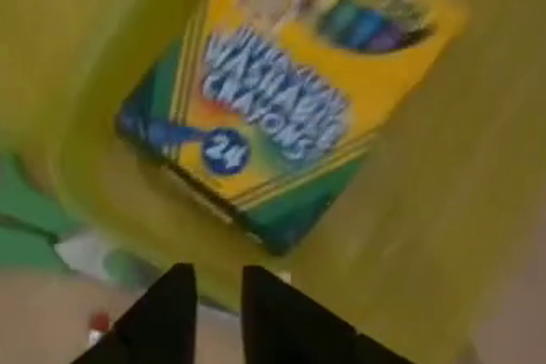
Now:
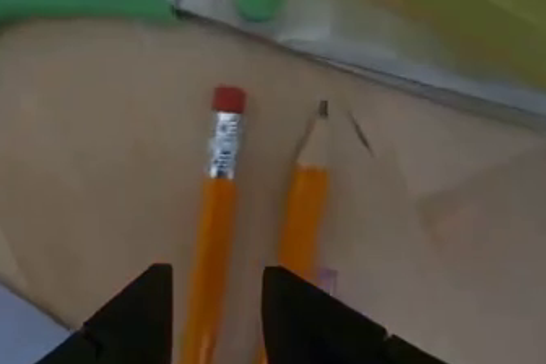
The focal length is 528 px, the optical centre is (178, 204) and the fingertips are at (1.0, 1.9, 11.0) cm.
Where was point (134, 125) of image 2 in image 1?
[41, 334]
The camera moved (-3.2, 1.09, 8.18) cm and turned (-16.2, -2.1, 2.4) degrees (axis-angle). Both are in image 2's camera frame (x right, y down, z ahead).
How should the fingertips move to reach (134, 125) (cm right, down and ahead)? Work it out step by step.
Same point in image 1: (41, 334)
Lens distortion: small
Without the rotation = (41, 334) rotated by (16.2, 2.1, -2.4) degrees = (68, 187)
Parallax in x = 68 - 134 = -66 px
Pixels from centre = 68 - 178 = -110 px
Depth = (focal length × move right - pixels from centre × move ahead) / parallax = (528 × (-3.2) - (-110) × 8.18) / (-66) = (-1689.6 - (-899.8)) / (-66) = -789.8 / (-66) = 12.0 cm
Right of the camera = (x - centre x) × depth / focal length = (134 - 178) × 12.0 / 528 = -1.0 cm
Down from the camera = (y - centre y) × depth / focal length = (125 - 204) × 12.0 / 528 = -1.8 cm
Offset = (right, down, depth) - fingertips = (-1.0, -1.8, 12.0) - (1.0, 1.9, 11.0) = (-2.0, -3.7, 1.0) cm
Is that point where the fingertips would close? no
